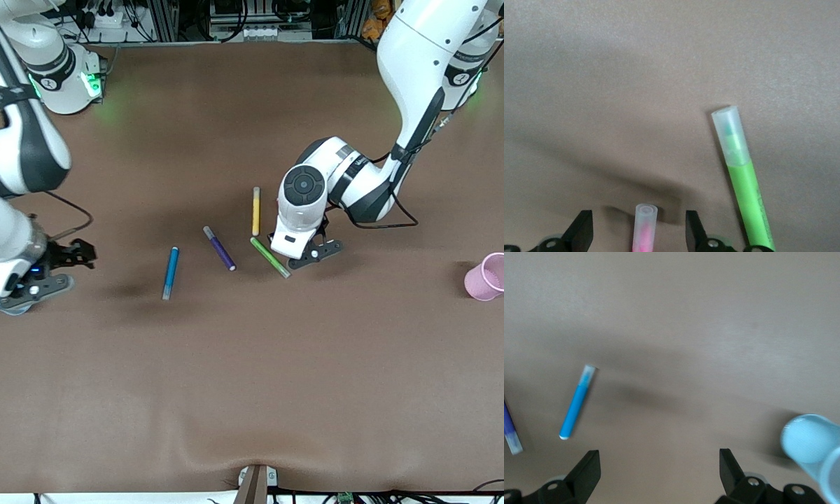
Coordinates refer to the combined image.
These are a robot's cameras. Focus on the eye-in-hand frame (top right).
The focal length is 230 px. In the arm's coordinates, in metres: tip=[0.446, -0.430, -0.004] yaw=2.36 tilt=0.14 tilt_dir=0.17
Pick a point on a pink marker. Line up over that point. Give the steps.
Pink marker: at (643, 247)
Spot straight below the gripper: (639, 230)
Offset right in the picture ≈ 0.003 m
Offset up in the picture ≈ -0.013 m
Picture right, in the arm's axes = (cos(yaw), sin(yaw)) = (cos(2.36), sin(2.36)) = (-0.710, 0.704)
Picture up, in the arm's axes = (-sin(yaw), cos(yaw)) = (-0.704, -0.710)
Move = offset right × picture right + offset up × picture up = 0.003 × (-0.710, 0.704) + (-0.013) × (-0.704, -0.710) = (0.007, 0.011) m
Target = tip + move = (0.446, -0.430) + (0.007, 0.011) = (0.453, -0.419) m
Distance to move = √(0.007² + 0.011²) = 0.013 m
Lined up before the move (within 0.02 m)? 0.013 < 0.02, so yes
